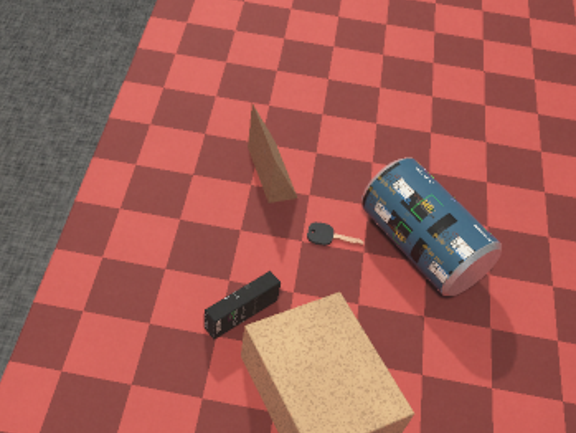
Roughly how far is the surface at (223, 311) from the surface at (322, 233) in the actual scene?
Approx. 14.6 centimeters.
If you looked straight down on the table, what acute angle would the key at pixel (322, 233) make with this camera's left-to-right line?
Approx. 11 degrees.
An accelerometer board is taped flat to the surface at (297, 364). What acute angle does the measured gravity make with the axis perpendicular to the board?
Approx. 0 degrees.
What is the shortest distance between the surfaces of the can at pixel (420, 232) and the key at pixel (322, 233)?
Approx. 2.0 centimeters.
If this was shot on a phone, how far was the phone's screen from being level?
Approx. 40 degrees.
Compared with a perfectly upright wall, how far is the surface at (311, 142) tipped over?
Approx. 90 degrees.
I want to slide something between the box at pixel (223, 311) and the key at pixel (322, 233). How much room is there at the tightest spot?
Approx. 7.0 centimeters.
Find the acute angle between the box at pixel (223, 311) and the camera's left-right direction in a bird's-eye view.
Approx. 39 degrees.
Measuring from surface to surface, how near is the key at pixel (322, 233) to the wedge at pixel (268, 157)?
Approx. 3.5 centimeters.
